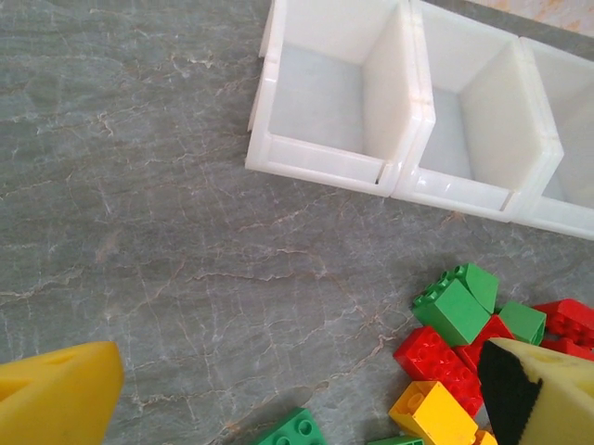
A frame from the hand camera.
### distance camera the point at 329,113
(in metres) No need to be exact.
0.35 m

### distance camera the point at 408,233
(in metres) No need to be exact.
0.32 m

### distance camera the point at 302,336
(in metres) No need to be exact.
0.26 m

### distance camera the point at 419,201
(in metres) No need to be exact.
0.31 m

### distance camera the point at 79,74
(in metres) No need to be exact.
0.29 m

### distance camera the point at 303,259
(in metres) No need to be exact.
0.29 m

